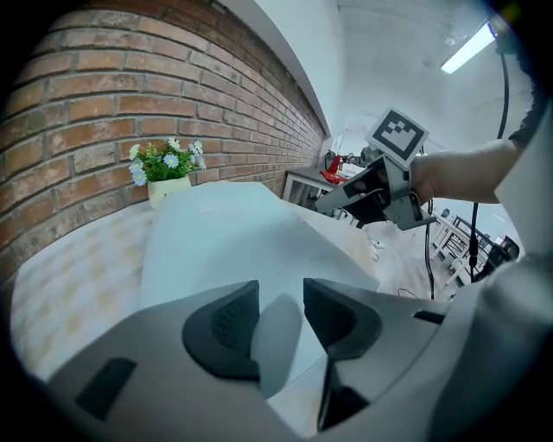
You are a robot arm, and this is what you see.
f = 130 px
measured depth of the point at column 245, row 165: 0.663 metres
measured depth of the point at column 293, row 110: 0.855 metres
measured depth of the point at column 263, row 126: 0.646 metres
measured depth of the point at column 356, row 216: 0.213 metres
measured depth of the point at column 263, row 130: 0.665 metres
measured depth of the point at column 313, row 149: 1.841 metres
